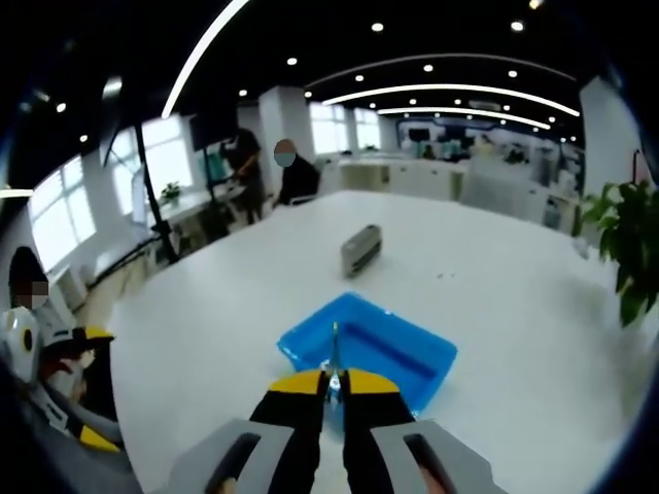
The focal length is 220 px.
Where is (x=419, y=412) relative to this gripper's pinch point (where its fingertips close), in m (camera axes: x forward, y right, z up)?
(0.020, 0.072, -0.069)

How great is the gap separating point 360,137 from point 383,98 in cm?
129.1

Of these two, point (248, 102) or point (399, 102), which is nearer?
point (248, 102)

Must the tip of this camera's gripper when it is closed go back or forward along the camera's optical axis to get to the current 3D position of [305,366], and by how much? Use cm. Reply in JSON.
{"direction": "forward", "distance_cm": 7.9}

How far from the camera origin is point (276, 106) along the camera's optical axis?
112.44 inches

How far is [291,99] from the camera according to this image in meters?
2.929

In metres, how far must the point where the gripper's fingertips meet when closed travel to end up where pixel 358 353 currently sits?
0.156

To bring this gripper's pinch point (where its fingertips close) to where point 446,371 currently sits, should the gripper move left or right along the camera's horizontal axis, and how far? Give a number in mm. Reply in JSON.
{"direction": "right", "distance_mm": 108}

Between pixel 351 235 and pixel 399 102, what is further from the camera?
pixel 399 102

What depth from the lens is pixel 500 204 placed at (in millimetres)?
1005

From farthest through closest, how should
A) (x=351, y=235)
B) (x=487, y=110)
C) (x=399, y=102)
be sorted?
(x=399, y=102), (x=487, y=110), (x=351, y=235)

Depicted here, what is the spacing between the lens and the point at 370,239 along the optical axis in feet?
1.400

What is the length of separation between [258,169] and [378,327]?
238.2 centimetres

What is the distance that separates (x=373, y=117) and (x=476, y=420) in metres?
6.299

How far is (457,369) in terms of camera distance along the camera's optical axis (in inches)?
8.62

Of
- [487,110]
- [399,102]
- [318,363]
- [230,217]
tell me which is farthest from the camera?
[399,102]

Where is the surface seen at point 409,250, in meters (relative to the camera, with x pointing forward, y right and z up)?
(0.492, 0.181, 0.025)

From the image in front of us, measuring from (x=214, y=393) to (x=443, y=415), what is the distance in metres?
0.281

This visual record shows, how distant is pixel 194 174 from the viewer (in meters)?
3.138

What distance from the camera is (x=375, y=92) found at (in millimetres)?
3519

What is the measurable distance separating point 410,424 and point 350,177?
327.0 centimetres

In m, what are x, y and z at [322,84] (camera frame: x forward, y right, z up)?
(3.377, -0.190, 3.586)

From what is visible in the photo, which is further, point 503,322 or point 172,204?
point 172,204

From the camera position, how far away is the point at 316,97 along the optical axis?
13.063 ft

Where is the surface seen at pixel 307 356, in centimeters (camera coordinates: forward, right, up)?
(26.9, -3.3, -12.6)

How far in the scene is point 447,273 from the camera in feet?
1.303

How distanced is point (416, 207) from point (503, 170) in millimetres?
814
